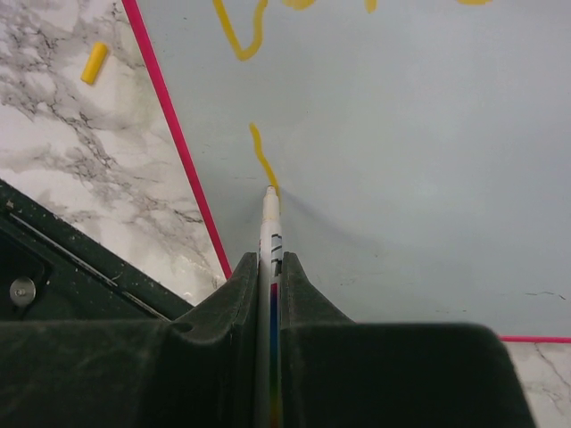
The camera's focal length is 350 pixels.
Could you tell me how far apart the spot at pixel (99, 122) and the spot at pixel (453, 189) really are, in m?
0.337 meters

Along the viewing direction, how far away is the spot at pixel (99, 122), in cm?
35.3 centimeters

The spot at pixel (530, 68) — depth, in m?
0.141 meters

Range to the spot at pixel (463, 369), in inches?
1.2 inches

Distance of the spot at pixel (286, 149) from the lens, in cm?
17.7 centimeters

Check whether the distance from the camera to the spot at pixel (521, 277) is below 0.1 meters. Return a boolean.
false

